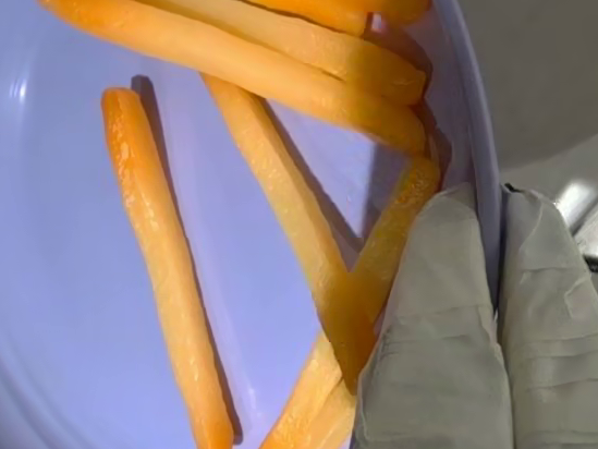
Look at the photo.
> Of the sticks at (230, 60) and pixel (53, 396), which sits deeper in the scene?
Pixel (53, 396), I'd say.
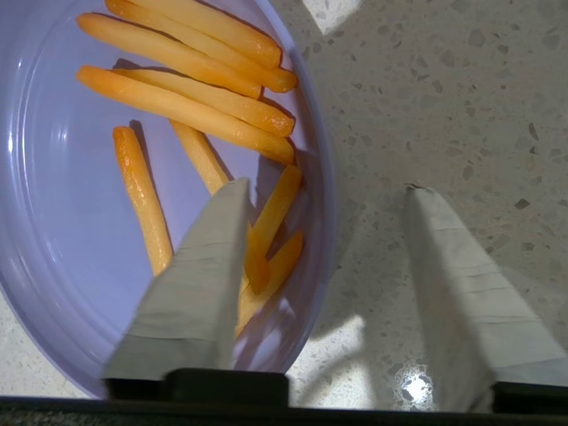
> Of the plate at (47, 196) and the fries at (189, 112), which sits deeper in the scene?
The plate, I'd say.
